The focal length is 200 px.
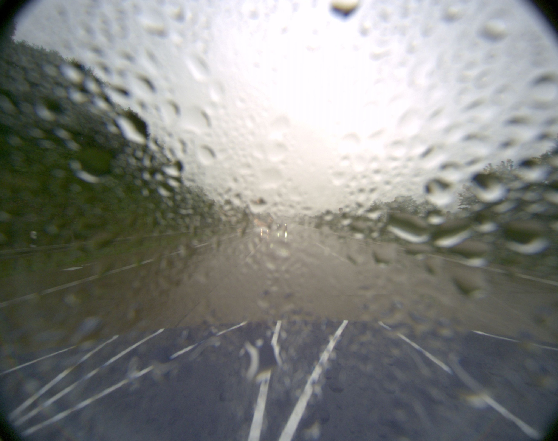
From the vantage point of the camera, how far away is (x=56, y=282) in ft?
18.8

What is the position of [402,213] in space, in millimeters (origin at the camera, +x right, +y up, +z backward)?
(22076, 1695, -35349)

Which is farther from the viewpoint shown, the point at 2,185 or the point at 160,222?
the point at 160,222

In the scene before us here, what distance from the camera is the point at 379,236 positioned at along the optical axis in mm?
14510

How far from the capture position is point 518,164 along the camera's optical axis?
24.8m

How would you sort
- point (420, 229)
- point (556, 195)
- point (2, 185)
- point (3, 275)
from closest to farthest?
point (3, 275) < point (420, 229) < point (2, 185) < point (556, 195)

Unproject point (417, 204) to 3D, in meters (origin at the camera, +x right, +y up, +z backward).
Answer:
(39.04, 5.05, -55.79)

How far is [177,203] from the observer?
3088 cm

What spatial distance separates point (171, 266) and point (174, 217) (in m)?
27.0

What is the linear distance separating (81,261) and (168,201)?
81.1 ft

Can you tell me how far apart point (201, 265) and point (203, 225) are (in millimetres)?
30840

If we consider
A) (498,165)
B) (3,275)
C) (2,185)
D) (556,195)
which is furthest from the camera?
(498,165)

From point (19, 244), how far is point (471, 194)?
4756cm

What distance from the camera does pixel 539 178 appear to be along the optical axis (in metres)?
22.8

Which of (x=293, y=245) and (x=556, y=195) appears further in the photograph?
(x=556, y=195)

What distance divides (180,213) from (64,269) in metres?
24.5

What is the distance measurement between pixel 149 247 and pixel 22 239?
236 inches

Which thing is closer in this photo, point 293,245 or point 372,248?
point 372,248

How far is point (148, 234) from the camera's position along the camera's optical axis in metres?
20.8

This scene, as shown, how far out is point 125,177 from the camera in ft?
106

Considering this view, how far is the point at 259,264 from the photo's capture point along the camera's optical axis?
7361 millimetres

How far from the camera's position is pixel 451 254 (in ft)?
26.7

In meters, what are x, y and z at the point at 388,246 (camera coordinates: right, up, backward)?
(6.29, -1.38, -11.40)
